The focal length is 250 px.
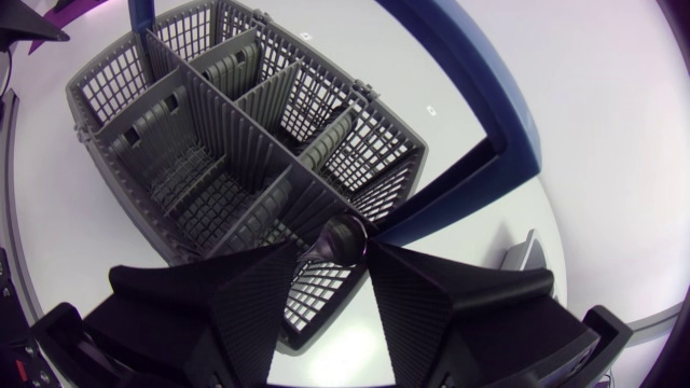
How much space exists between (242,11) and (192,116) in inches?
3.79

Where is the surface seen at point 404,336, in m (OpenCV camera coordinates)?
(0.026, 0.058, 0.075)

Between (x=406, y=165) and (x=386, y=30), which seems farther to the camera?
(x=386, y=30)

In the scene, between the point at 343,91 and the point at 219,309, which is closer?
the point at 219,309

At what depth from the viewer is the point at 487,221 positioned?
13.12 inches

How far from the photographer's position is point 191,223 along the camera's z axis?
182mm

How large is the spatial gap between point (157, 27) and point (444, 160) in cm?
38.1

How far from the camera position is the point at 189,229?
180mm

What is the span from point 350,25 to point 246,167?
36.6 cm

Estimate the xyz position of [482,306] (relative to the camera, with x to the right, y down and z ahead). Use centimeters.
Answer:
(3.4, 2.9, 4.4)

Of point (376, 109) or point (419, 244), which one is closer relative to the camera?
point (376, 109)

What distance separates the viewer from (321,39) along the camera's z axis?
0.343m

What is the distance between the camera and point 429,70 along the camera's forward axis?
426mm

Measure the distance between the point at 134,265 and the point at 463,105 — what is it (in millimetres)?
561

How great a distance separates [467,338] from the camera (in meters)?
0.039

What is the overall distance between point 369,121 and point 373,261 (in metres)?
0.099

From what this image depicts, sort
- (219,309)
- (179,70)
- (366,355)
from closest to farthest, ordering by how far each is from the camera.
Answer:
1. (219,309)
2. (179,70)
3. (366,355)

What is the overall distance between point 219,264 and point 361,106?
13.6 cm

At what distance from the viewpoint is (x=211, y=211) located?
194 mm

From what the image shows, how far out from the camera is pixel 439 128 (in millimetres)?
363

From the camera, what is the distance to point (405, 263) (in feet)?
0.255

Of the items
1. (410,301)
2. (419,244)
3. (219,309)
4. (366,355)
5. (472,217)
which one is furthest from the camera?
(472,217)

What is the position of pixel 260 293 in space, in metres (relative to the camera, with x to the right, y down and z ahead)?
(-0.027, 0.040, 0.079)
